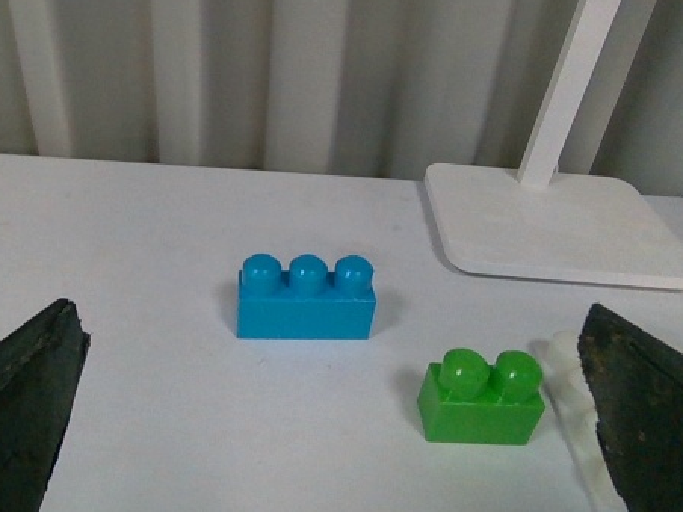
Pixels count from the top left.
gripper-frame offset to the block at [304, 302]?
0.6 inches right, then 7.8 inches down, then 10.0 inches forward.

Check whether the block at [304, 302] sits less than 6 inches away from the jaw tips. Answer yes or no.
No.

